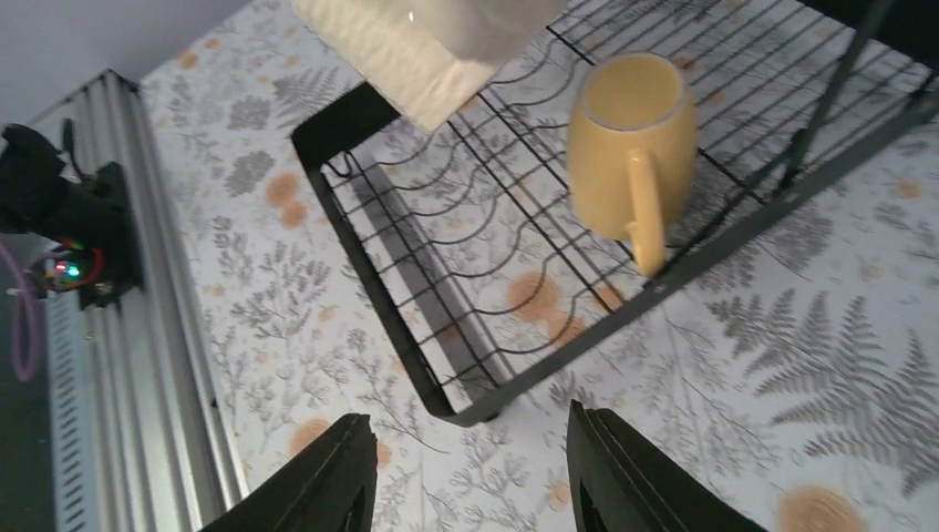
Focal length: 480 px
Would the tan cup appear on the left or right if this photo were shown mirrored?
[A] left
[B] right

A

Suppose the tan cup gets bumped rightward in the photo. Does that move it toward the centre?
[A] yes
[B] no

B

